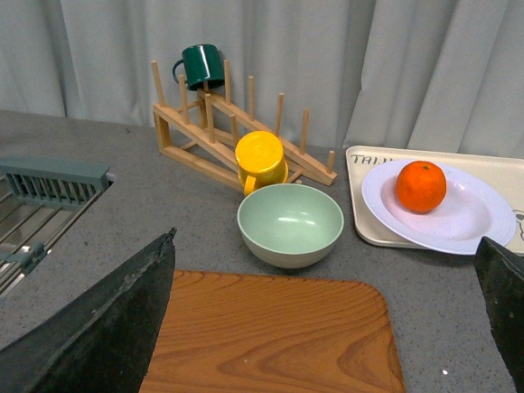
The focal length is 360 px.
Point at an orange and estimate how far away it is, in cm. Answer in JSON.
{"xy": [420, 182], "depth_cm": 53.0}
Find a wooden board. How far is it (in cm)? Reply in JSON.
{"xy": [238, 333], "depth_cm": 37.3}
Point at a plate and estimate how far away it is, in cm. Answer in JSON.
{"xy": [472, 212], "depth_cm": 58.1}
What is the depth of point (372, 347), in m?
0.369
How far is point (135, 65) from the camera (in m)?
0.736
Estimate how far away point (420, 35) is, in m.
0.616
